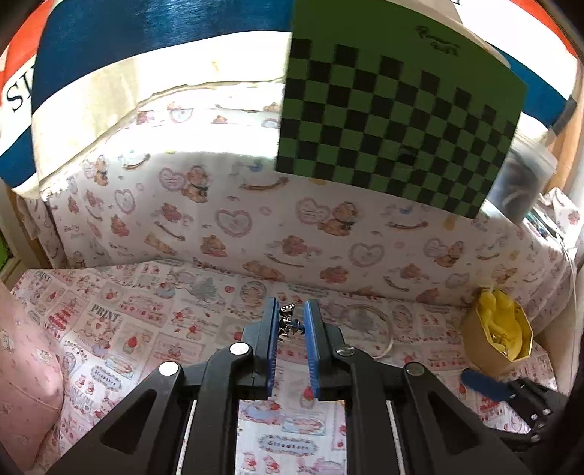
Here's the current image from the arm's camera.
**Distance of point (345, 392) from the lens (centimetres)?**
Roughly 6.1 centimetres from the viewpoint.

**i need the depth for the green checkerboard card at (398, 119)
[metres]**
About 0.116 metres from the camera.

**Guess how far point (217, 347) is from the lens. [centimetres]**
The camera is 18.1 centimetres from point (217, 347).

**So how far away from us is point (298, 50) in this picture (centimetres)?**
Roughly 9.8 centimetres from the viewpoint.

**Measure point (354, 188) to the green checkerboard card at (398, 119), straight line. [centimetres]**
Around 6.9 centimetres, point to point.

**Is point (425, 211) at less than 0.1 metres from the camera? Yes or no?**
no

